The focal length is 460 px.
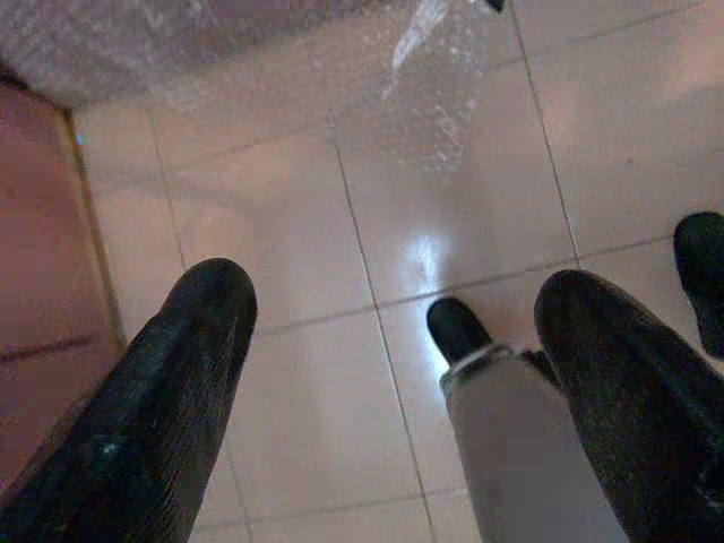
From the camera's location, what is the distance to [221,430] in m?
0.087

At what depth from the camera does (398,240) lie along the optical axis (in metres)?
0.659

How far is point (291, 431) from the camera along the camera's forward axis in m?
0.704

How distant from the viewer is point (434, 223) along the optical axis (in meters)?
0.648

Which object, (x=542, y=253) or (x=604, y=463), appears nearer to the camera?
(x=604, y=463)

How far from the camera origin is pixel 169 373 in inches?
2.57

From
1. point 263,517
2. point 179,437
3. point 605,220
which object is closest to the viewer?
point 179,437

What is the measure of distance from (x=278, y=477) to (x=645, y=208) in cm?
66.0

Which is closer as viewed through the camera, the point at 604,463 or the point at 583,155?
the point at 604,463

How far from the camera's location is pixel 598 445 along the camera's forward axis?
3.14 inches

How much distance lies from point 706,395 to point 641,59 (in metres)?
0.686

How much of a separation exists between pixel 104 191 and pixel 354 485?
2.020ft

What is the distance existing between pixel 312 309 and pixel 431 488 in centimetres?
31.6

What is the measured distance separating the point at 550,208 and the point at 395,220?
0.701 ft

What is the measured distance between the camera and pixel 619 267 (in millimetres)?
608

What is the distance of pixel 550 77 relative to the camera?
23.95 inches

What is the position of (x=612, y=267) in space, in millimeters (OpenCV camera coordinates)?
(339, -10, 609)

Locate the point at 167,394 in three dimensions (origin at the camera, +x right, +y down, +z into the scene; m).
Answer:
(-0.027, 0.017, 0.063)

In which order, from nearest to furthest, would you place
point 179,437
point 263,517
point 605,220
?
1. point 179,437
2. point 605,220
3. point 263,517

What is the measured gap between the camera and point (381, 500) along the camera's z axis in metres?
0.682

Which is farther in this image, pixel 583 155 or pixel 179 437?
pixel 583 155

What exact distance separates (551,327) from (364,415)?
61.5cm

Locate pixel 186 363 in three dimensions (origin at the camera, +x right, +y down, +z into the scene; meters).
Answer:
(-0.026, 0.013, 0.068)
